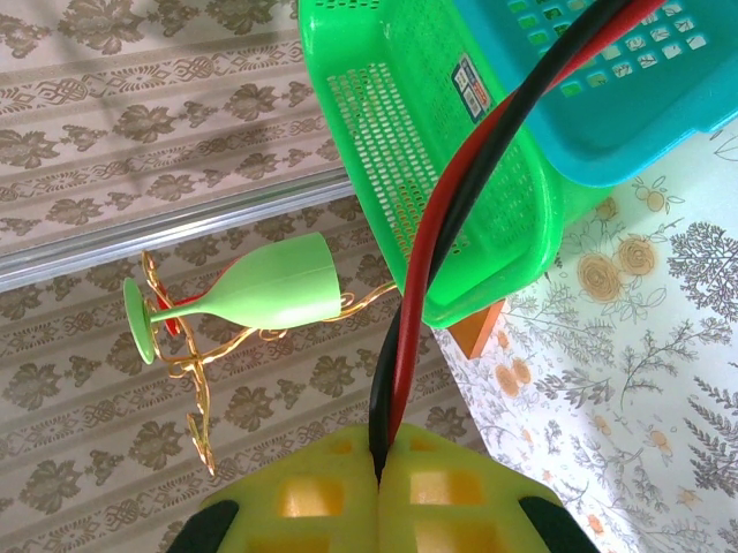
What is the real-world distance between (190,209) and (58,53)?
0.325 metres

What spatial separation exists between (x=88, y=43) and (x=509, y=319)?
0.506 meters

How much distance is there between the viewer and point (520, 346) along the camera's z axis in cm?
47.4

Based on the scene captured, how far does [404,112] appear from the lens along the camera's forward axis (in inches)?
20.04

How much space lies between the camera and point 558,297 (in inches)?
15.55

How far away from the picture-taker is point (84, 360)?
66.0cm

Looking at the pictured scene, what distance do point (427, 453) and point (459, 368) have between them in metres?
0.578

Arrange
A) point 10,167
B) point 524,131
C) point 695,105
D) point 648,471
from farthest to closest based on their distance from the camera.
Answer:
point 10,167
point 648,471
point 524,131
point 695,105

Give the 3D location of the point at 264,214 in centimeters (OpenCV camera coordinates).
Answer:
(-18.8, -10.7, 78.6)

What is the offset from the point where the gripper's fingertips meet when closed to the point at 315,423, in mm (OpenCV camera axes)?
(-88, 189, 593)

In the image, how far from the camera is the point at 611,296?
33.8 centimetres

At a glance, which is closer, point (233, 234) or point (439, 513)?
point (439, 513)

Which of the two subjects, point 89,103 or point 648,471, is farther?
point 89,103

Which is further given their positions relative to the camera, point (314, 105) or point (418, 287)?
point (314, 105)

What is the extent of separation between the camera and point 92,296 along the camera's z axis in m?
0.694

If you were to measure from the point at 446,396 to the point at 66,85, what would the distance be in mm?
652

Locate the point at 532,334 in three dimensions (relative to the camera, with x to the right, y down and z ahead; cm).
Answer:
(15.9, 5.8, 44.7)

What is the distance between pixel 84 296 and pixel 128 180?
0.672ft

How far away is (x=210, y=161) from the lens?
0.666 metres

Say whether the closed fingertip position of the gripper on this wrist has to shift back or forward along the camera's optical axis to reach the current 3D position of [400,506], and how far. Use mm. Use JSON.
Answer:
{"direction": "back", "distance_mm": 31}

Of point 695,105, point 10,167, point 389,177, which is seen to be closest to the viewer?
point 695,105

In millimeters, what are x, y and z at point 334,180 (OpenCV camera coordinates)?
(-67, -173, 811)

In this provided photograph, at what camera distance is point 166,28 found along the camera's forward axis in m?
0.453

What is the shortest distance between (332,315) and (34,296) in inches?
21.57

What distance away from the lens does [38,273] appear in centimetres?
67.7

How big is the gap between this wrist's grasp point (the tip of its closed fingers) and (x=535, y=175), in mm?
183

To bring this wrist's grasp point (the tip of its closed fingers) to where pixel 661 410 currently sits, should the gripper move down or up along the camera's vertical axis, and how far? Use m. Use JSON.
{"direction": "down", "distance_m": 0.063}
